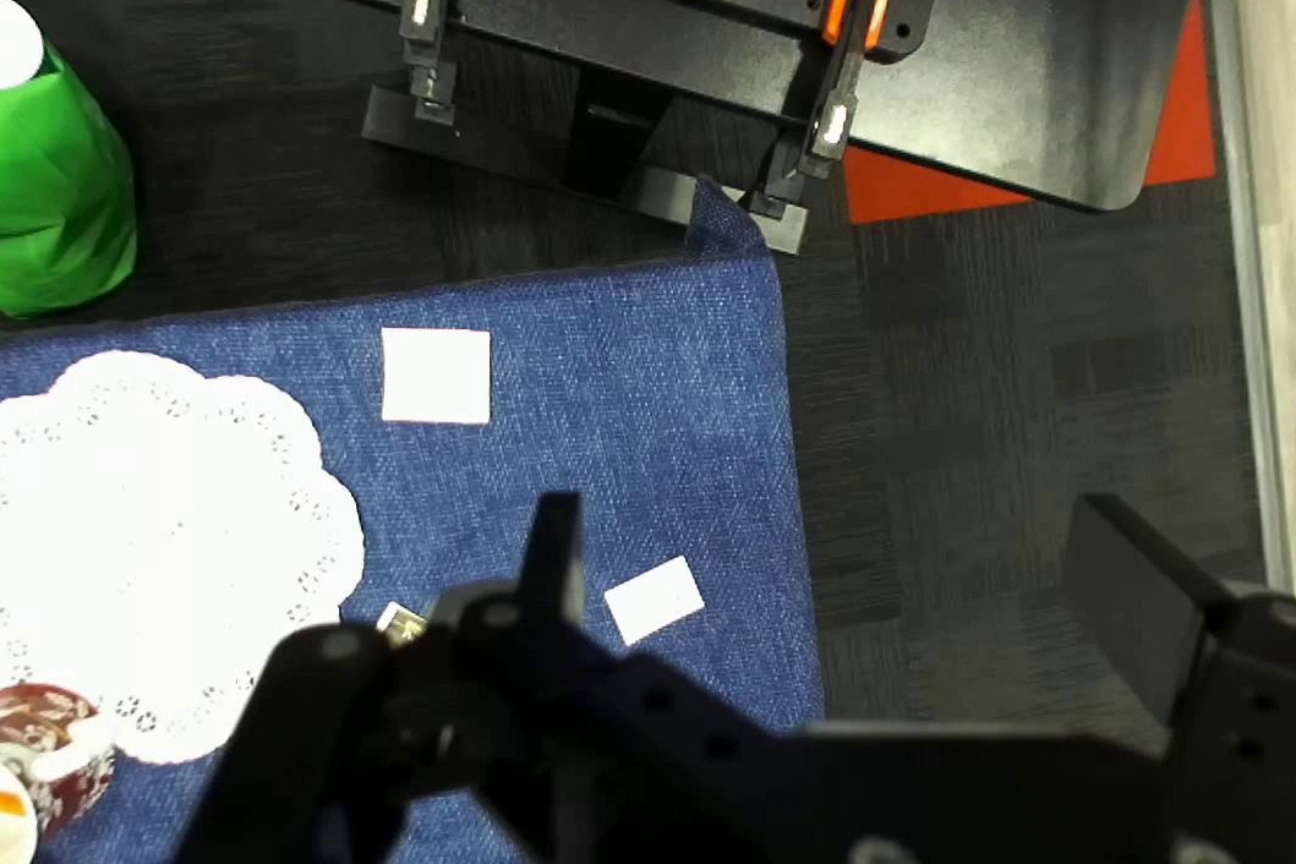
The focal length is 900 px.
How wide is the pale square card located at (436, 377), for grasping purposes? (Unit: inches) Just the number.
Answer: 2.5
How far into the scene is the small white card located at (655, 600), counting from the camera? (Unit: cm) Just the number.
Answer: 58.8
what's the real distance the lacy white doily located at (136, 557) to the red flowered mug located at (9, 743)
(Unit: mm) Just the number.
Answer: 113
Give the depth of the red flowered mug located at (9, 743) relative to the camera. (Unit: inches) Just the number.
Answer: 18.8
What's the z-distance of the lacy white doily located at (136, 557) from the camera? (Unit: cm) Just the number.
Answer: 53.9
